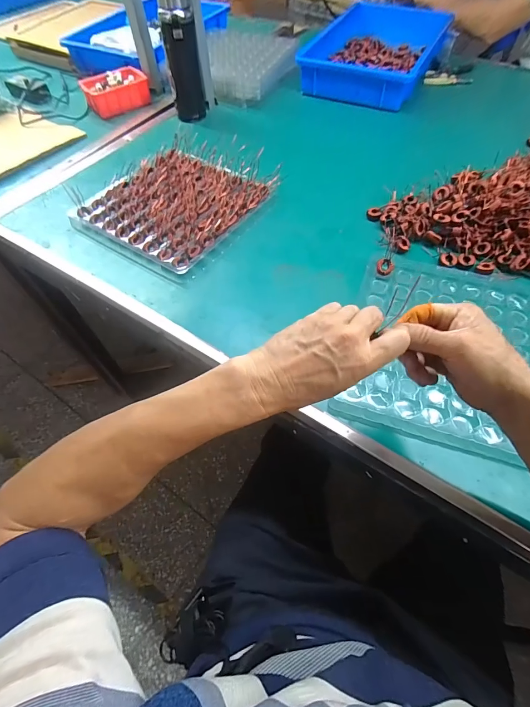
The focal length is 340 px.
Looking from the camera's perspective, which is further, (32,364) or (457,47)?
(32,364)

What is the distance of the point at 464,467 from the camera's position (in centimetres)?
38.5

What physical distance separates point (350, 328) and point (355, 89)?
34.18 inches

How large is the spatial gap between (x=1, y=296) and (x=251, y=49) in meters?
1.391

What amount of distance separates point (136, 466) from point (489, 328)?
1.024ft

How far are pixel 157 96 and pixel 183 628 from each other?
117.1 centimetres

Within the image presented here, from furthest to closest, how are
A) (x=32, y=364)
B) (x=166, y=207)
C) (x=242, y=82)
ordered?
(x=32, y=364)
(x=242, y=82)
(x=166, y=207)

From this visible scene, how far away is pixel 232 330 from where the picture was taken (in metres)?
0.513

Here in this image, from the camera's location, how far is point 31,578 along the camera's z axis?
0.204 meters

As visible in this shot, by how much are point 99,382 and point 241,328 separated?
1.012m

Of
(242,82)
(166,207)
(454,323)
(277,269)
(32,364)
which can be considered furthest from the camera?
(32,364)

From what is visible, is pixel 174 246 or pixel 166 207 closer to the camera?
pixel 174 246

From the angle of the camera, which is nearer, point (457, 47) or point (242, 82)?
point (242, 82)

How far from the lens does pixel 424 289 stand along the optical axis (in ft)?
1.768

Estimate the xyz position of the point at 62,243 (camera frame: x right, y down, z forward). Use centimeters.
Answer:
(-36.4, -19.4, 62.9)

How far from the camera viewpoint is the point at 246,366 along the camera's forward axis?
26.9 centimetres

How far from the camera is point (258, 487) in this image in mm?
607

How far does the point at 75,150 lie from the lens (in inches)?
32.76

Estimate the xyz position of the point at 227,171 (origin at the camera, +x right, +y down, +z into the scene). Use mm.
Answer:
(-74, -358, 703)

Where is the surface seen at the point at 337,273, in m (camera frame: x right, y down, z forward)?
(0.119, -0.130, 0.572)

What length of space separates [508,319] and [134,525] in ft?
3.496

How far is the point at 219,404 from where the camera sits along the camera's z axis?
0.859 ft

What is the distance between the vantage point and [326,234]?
24.85 inches
